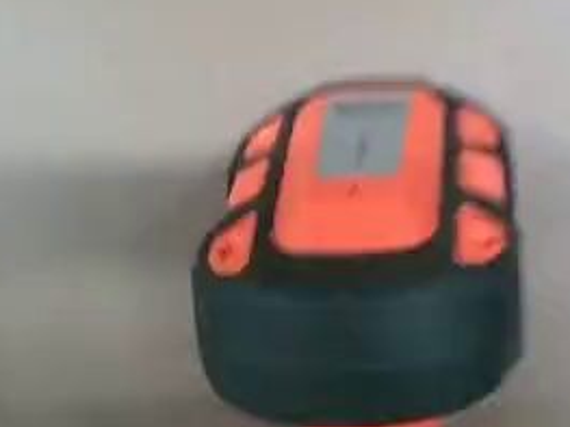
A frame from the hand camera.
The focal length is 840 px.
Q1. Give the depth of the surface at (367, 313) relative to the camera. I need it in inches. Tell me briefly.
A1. Close to 5.9 in.

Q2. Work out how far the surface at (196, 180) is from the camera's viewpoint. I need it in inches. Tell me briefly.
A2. 9.9 in or so.

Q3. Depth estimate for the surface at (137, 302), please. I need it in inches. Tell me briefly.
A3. 10.2 in or so.

